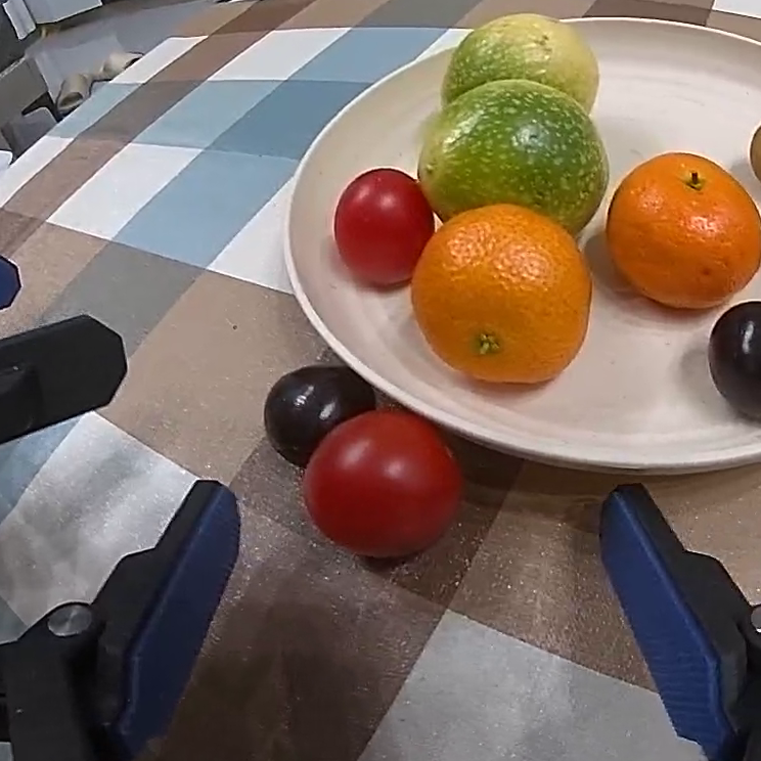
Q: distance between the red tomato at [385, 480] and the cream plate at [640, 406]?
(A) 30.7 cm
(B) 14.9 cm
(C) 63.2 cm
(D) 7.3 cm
D
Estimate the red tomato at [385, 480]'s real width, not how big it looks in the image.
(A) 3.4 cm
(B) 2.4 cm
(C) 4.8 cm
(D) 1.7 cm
A
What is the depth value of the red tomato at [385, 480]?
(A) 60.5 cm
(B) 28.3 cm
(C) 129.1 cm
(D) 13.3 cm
D
